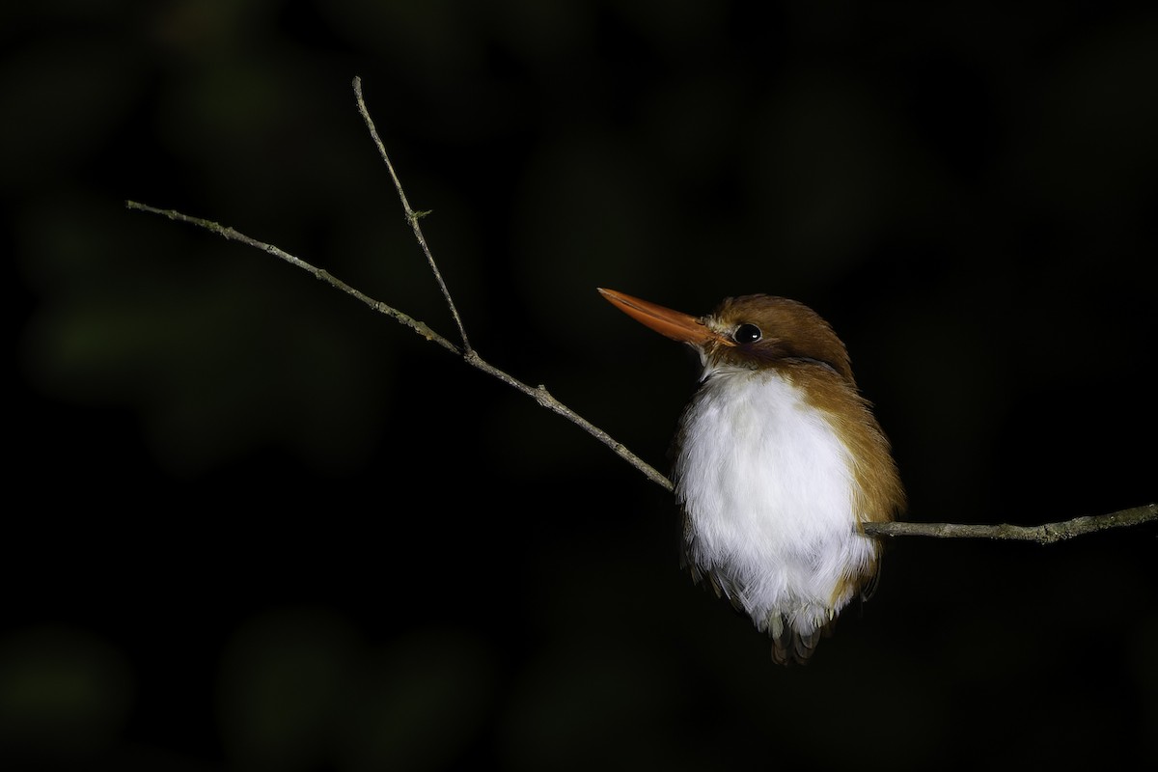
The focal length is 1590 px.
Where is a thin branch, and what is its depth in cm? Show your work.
Location: (430, 336)
Edges: (125, 202), (672, 488)
Size in the image = √((672 − 125)² + (488 − 202)²) = 617 px
Physical size ≈ 15.0 cm
Depth = focal length × physical size / size in the image = 1590 × 15.0 / 617 = 38.7 cm
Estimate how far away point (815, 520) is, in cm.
43.5
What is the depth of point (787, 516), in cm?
43.5
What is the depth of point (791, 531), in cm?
43.7
